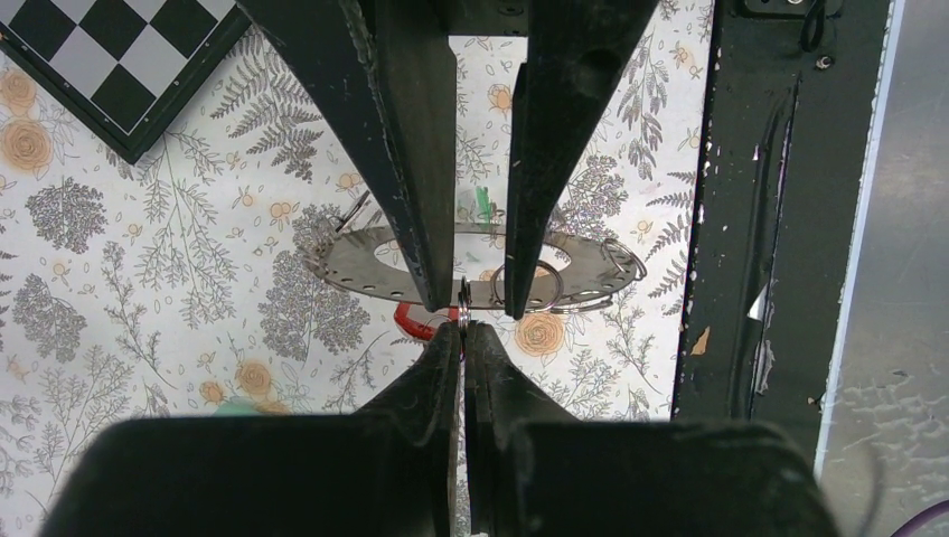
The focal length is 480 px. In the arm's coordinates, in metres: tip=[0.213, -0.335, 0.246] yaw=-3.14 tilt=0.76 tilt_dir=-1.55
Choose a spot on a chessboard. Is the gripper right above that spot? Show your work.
Chessboard: pixel (123, 56)
Spot straight below the gripper: (478, 265)
Error right in the image ≈ -0.254 m
Error up in the image ≈ 0.150 m
Image right, in the arm's axes = (cos(yaw), sin(yaw)) = (cos(-3.14), sin(-3.14)) = (-1.000, -0.002)
Image up, in the arm's axes = (-sin(yaw), cos(yaw)) = (0.002, -1.000)
Move = error right · image right + error up · image up = -0.254 · (-1.000, -0.002) + 0.150 · (0.002, -1.000) = (0.254, -0.149) m
Goal = tip + move = (0.213, -0.335) + (0.254, -0.149) = (0.467, -0.484) m
Length of the move = √(0.254² + (-0.149)²) = 0.294 m
Lined up (within 0.02 m)? 0.294 ≥ 0.02, so no
